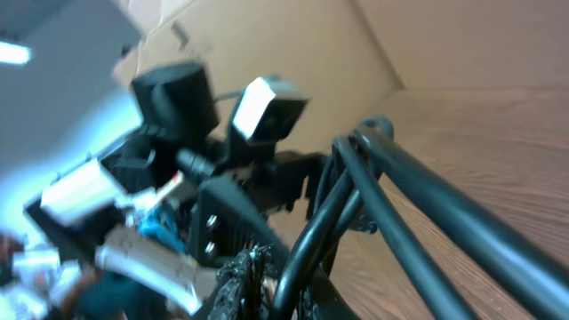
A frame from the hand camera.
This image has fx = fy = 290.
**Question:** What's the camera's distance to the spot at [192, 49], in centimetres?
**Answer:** Around 91.6 cm

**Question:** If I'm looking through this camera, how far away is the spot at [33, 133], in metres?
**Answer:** Around 2.951 m

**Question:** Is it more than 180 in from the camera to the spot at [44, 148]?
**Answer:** Nope

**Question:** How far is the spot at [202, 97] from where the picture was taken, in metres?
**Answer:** Around 0.259 m

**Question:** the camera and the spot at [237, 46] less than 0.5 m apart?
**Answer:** Nope

